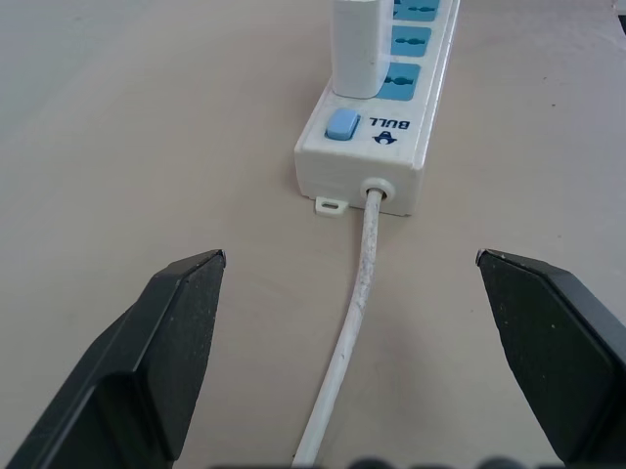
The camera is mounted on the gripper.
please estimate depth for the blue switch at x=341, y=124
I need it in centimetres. Along the camera's viewing axis, the blue switch at x=341, y=124 is 17 centimetres out.
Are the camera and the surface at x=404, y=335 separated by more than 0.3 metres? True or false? false
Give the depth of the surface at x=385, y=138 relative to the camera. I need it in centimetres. In camera coordinates, the surface at x=385, y=138 has a depth of 17 centimetres.
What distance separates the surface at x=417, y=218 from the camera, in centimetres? In camera coordinates, the surface at x=417, y=218 has a depth of 18 centimetres.
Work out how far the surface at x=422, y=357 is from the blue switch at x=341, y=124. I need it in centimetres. The straight-line distance between the surface at x=422, y=357 and the blue switch at x=341, y=124 is 10 centimetres.
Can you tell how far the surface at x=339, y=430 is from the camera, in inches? The camera is separated from the surface at x=339, y=430 by 5 inches.
